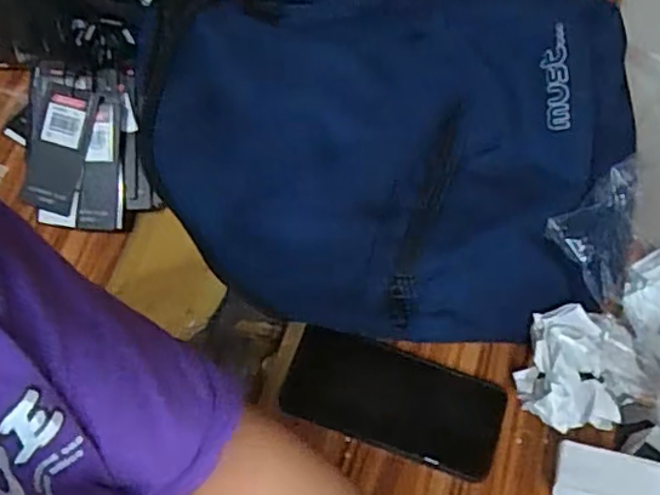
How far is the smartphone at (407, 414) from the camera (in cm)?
57.5
